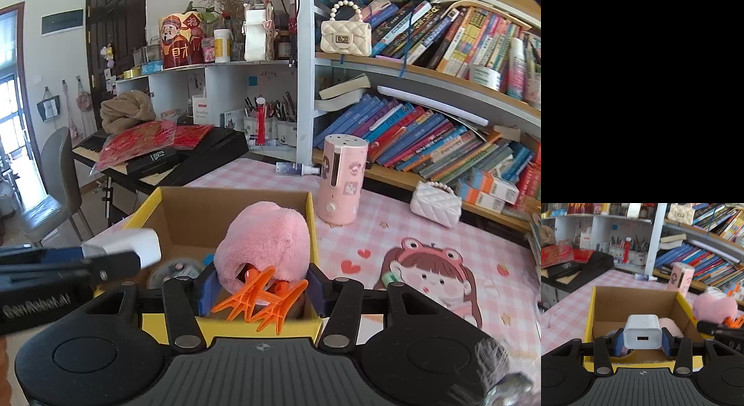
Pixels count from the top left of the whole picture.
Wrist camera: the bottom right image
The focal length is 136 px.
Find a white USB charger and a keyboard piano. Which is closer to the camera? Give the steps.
White USB charger: pixel (642, 332), depth ≈ 12.4 cm
Keyboard piano: pixel (574, 274), depth ≈ 57.9 cm
Comparison: 12.4 < 57.9
Closer: white USB charger
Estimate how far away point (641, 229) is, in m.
0.89
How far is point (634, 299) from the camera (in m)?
0.37
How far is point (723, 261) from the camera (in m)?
0.65
